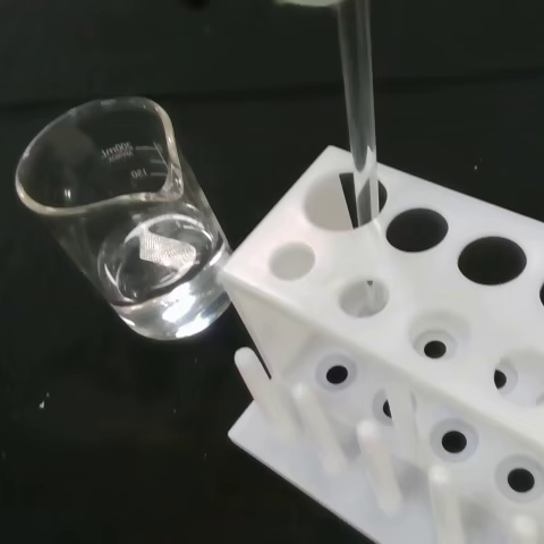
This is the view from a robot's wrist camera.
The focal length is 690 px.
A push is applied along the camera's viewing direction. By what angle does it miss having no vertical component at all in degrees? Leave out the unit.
50
